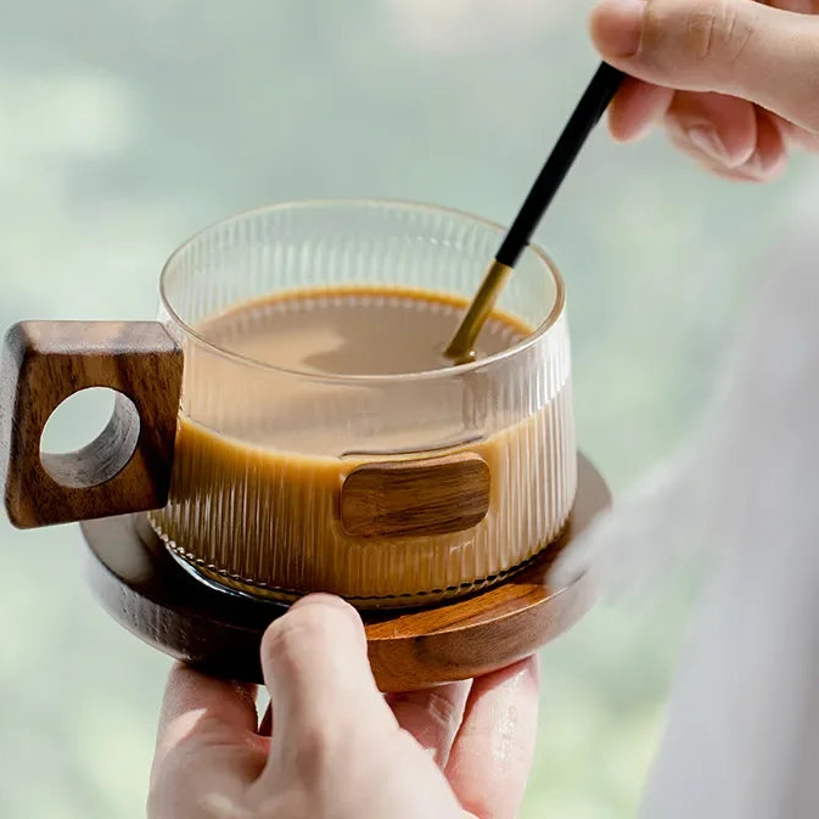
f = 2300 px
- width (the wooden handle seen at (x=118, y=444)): 1.5 in
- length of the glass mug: 4.8 in
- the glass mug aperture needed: 3.3 in
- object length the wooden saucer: 4.1 in
